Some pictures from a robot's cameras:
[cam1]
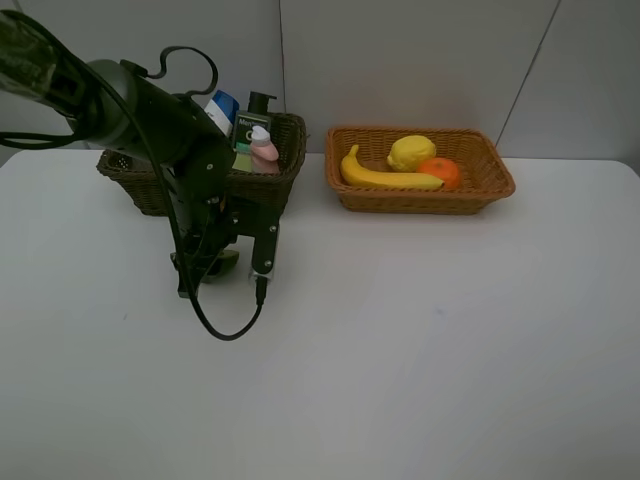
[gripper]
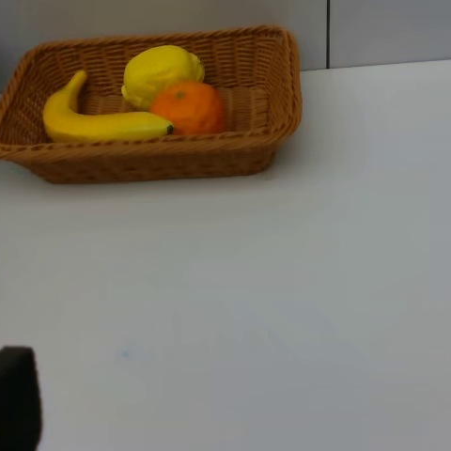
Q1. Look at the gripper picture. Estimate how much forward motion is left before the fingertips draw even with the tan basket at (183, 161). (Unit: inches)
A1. 16.4 in

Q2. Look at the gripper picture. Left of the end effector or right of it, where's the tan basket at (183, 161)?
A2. left

